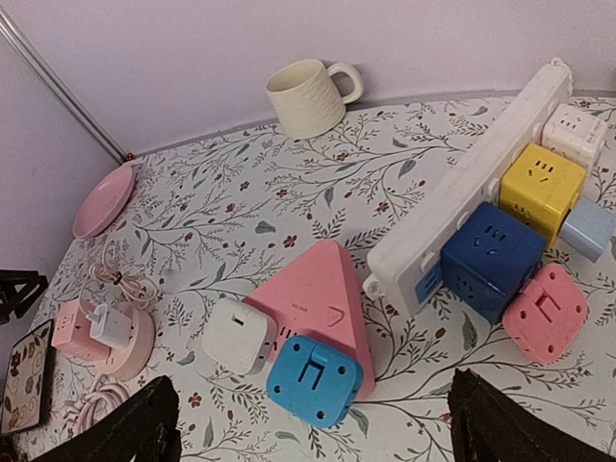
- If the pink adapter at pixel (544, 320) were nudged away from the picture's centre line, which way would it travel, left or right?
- Right.
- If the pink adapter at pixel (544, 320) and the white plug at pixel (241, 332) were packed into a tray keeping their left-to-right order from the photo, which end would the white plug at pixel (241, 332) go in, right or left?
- Left.
